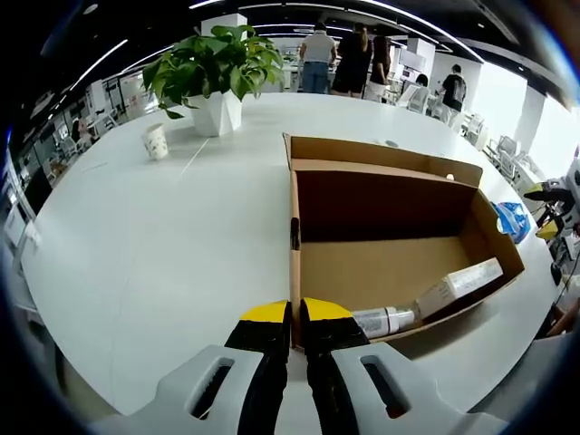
(1) How far does the camera sit from the glossy white round table near <154, 254>? A rough figure will do.
Solution: 0.22 metres.
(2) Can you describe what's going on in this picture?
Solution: A gripper with yellow-tipped fingers is at the edge of an open cardboard box on a large white table, with a small white box and a white bottle or tube inside. A leafy potted plant and a cup also stand on the table. Behind it, several people are standing in an open office with a dark ceiling and bright strip lights.
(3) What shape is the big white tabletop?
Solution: Rounded
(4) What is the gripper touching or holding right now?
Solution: The edge of the cardboard box
